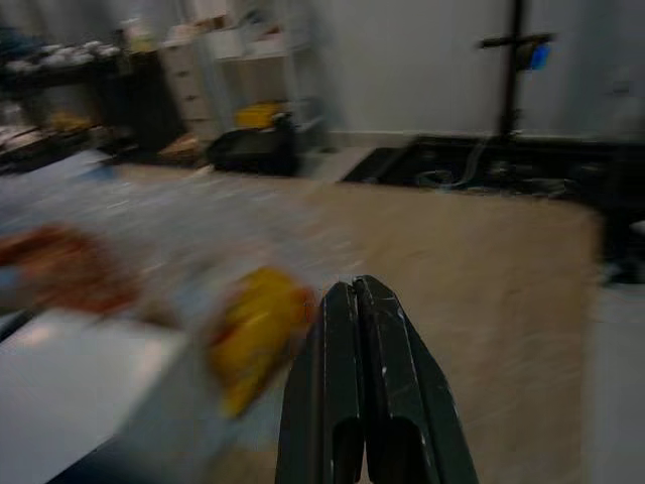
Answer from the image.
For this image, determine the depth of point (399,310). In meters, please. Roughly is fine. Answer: I'd say 0.09 meters.
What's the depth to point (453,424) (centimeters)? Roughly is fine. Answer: 7 centimeters from the camera.
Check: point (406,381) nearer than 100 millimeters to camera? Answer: yes
